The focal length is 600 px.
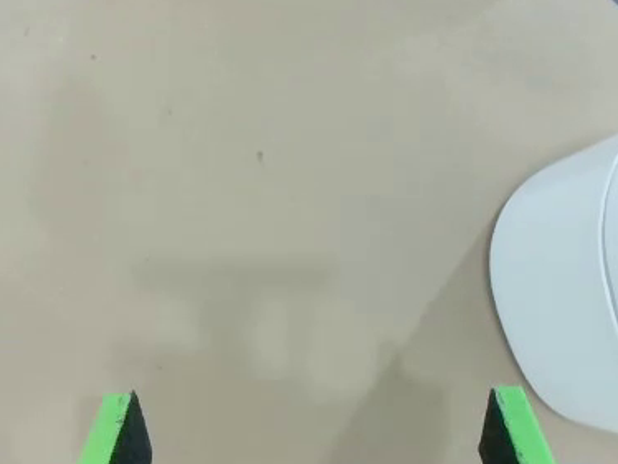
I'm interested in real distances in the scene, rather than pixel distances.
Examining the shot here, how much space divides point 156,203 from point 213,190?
25 mm

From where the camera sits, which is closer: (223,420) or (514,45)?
(223,420)

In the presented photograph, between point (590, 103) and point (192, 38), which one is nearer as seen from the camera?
point (192, 38)

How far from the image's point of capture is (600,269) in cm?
17.7

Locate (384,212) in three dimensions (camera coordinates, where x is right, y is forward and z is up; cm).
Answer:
(3.2, 25.9, 0.9)

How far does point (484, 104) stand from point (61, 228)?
7.82 inches

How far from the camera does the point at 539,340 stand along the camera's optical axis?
228 millimetres

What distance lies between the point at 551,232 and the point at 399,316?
0.076 m

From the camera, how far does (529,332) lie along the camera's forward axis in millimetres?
234

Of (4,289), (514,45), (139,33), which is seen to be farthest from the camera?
(514,45)

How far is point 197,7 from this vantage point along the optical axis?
10.21 inches

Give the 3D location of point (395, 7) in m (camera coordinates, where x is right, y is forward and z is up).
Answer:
(0.040, 0.274, 0.109)

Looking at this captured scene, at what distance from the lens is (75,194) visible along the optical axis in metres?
0.241

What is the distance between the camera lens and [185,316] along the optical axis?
0.241 m

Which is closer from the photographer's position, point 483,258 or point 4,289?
point 4,289

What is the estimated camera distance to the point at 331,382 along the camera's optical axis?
9.68 inches

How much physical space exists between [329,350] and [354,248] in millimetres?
45

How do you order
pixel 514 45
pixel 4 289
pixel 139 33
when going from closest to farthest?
1. pixel 4 289
2. pixel 139 33
3. pixel 514 45

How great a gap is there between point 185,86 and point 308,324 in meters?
0.115

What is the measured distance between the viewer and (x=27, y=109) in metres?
0.242

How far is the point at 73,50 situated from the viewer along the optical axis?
9.79 inches

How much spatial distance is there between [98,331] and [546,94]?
0.776 ft

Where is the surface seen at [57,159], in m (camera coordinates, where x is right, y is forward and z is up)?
(-0.108, 0.242, 0.032)
